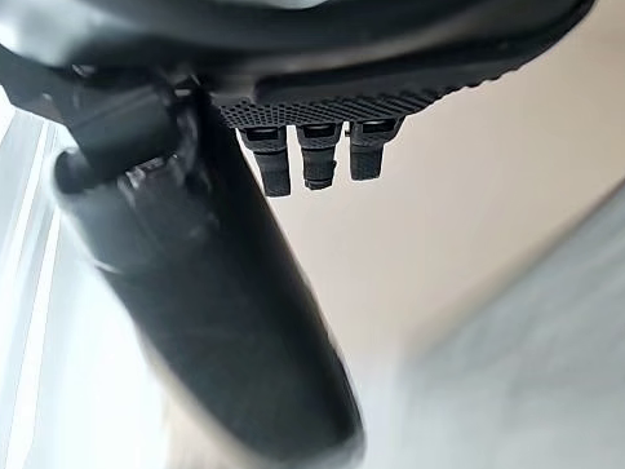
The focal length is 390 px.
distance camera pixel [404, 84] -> 6.3 centimeters, roughly.
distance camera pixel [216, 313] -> 6.9 centimeters, roughly.
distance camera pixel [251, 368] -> 7.6 centimeters, roughly.
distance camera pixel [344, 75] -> 6.0 centimeters, roughly.
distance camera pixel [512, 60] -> 6.1 centimeters, roughly.
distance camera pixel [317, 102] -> 6.7 centimeters, roughly.
